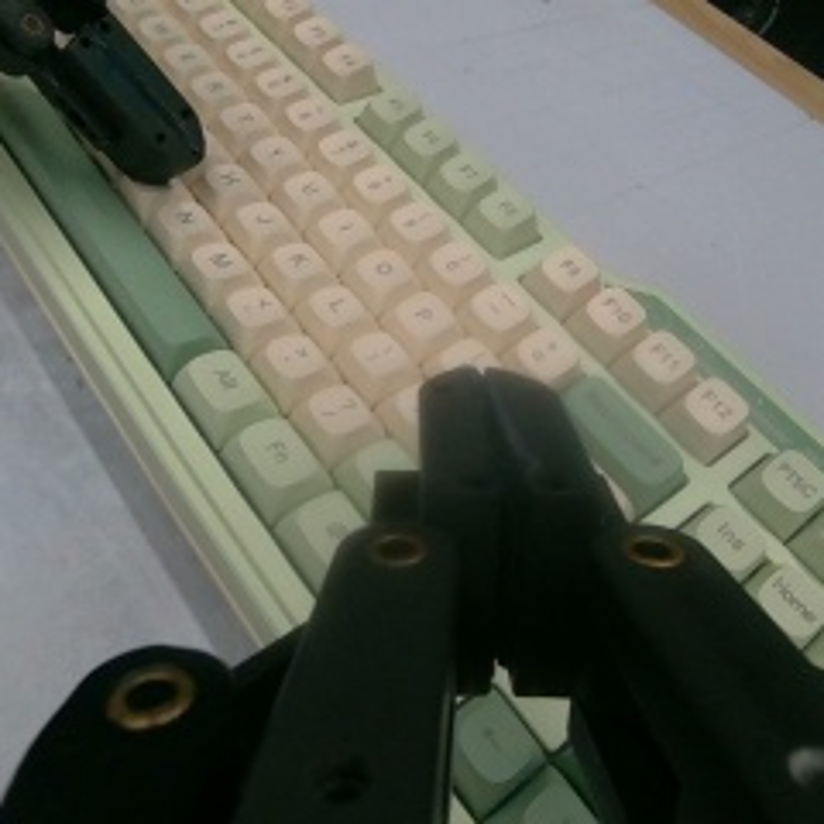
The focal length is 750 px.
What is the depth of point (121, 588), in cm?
17.3
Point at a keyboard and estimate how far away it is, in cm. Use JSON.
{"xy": [269, 290], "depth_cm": 20.6}
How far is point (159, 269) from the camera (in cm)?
19.6
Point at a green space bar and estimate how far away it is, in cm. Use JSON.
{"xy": [166, 321], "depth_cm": 18.6}
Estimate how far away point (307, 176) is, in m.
0.226
